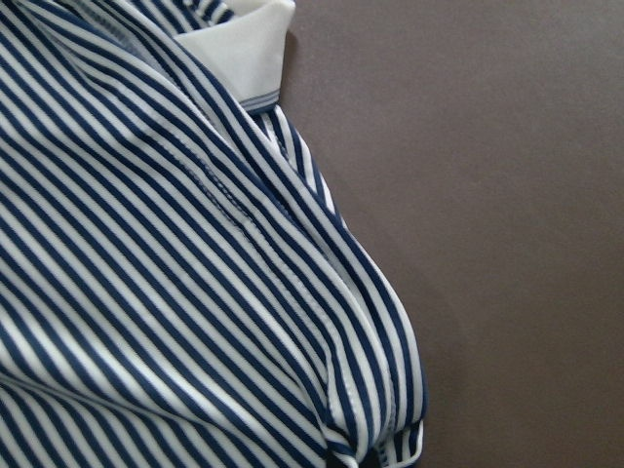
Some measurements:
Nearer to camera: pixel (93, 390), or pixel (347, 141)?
Pixel (93, 390).
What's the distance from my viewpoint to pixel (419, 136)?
Approx. 18.4cm.
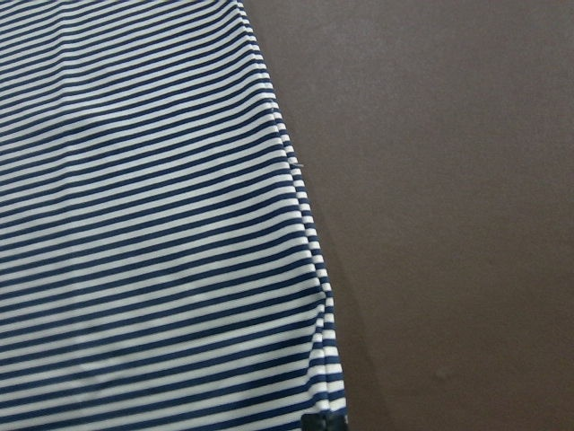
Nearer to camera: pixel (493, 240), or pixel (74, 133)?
Pixel (493, 240).
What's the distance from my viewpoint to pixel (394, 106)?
Approx. 20.3cm.
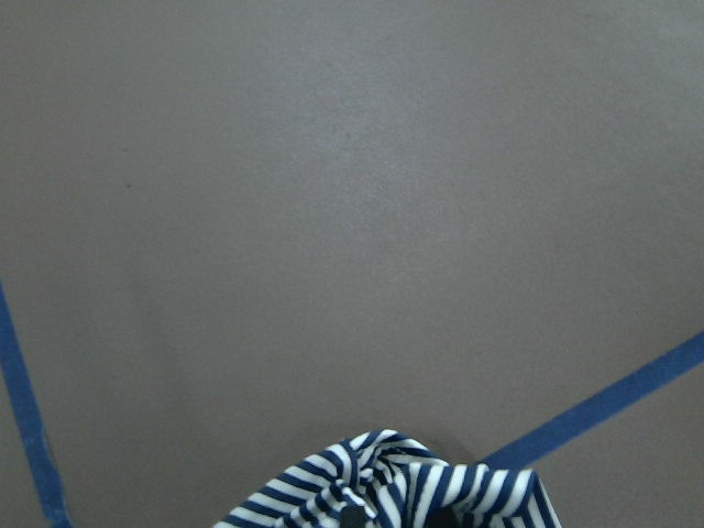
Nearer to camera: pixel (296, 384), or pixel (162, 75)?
Pixel (296, 384).
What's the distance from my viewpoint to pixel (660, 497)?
Approx. 18.7cm.
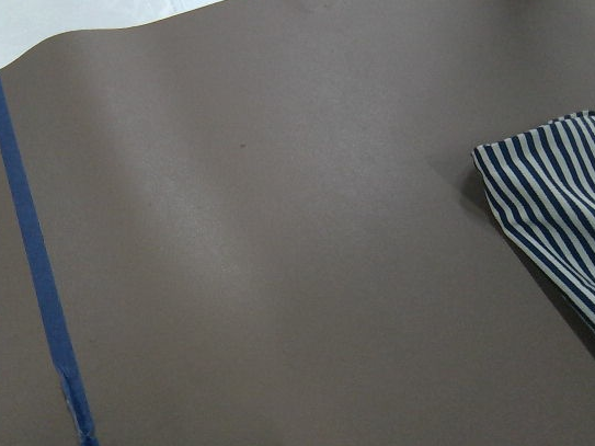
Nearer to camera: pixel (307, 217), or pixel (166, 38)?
Pixel (307, 217).
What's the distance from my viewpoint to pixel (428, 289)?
Approx. 25.2cm.
